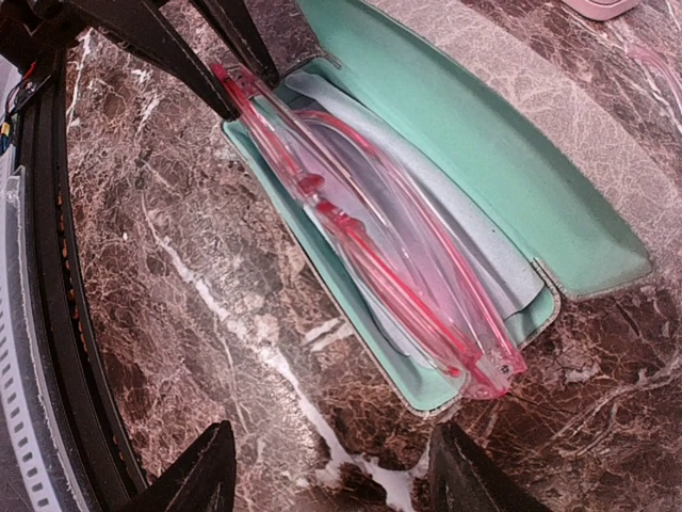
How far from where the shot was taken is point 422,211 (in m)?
0.117

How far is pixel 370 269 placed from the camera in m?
0.110

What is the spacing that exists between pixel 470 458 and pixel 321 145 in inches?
4.23

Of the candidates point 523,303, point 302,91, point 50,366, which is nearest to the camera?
point 523,303

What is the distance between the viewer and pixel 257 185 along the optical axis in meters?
0.170

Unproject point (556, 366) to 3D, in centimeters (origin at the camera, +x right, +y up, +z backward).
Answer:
(8.7, -4.2, -11.8)

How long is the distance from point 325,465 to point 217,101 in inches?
5.55

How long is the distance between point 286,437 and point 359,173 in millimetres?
106

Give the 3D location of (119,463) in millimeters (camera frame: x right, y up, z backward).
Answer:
(-113, -110, -151)

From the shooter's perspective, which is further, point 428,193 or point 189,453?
point 428,193

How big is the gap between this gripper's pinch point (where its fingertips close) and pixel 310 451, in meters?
0.047

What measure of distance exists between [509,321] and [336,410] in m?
0.073

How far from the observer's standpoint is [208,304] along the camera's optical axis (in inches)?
6.29

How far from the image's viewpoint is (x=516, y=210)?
11.1 centimetres

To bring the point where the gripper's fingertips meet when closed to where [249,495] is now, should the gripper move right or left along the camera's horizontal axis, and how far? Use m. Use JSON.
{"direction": "left", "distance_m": 0.035}

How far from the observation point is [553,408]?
0.114 m

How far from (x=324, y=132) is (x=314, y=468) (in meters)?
0.130

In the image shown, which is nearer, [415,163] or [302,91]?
[415,163]

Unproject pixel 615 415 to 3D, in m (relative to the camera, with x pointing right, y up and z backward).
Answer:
(0.113, -0.063, -0.105)

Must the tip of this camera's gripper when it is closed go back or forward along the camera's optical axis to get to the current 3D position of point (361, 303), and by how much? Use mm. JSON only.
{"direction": "forward", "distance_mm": 33}

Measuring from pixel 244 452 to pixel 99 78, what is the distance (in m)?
0.306

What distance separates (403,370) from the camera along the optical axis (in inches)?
4.65

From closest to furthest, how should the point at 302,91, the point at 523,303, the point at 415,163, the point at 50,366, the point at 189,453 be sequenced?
the point at 189,453, the point at 523,303, the point at 415,163, the point at 302,91, the point at 50,366

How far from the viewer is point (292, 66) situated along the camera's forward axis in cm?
18.8

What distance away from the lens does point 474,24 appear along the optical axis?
6.9cm

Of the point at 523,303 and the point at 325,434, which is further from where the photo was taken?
the point at 325,434

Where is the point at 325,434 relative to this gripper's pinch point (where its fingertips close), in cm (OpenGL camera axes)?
(-0.2, -1.8, -3.9)
